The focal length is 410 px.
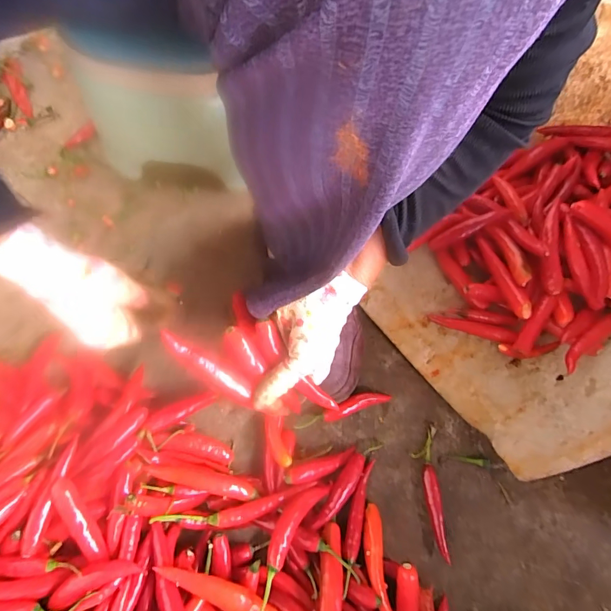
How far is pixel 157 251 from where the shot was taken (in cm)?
51.8

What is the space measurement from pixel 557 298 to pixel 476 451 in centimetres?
20.0

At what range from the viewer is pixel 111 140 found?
1.677 ft

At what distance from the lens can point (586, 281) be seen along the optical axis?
454 millimetres

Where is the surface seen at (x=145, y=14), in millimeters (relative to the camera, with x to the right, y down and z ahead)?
(-116, -211, 296)

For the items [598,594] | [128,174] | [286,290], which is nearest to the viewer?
[286,290]

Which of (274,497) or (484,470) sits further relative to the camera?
(484,470)

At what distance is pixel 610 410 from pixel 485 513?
167 millimetres

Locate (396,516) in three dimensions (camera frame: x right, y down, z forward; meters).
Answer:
(0.099, 0.228, 0.439)

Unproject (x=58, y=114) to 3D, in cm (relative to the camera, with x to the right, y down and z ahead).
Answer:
(-34.7, -26.7, 57.0)

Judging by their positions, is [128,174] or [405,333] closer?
[405,333]

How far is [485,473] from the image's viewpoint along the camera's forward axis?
1.483 ft

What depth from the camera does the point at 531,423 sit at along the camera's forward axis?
1.447 feet

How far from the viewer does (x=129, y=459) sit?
1.316 ft

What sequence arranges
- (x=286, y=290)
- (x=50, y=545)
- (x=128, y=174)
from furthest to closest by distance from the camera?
(x=128, y=174), (x=50, y=545), (x=286, y=290)

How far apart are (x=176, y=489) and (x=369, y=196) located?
34.9 centimetres

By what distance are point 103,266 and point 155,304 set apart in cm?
6.6

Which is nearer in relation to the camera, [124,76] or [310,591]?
[310,591]

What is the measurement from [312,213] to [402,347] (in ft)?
0.901

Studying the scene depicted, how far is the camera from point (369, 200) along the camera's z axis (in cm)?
18.9

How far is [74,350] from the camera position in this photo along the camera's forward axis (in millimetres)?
465

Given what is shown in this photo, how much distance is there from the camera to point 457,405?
18.13 inches

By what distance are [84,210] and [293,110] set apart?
18.77 inches
